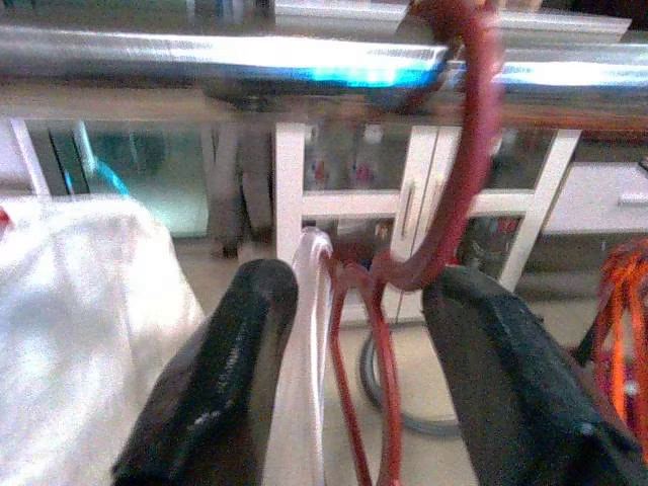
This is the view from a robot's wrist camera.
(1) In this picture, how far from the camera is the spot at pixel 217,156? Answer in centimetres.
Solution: 112.4 centimetres.
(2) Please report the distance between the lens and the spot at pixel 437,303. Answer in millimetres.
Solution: 92 millimetres.
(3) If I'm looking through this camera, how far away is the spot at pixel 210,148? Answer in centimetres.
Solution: 112.9 centimetres.
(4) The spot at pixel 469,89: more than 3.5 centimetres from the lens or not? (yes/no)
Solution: Yes.
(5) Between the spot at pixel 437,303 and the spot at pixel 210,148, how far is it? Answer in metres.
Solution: 1.127 metres.
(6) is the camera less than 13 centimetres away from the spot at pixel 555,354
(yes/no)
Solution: Yes.
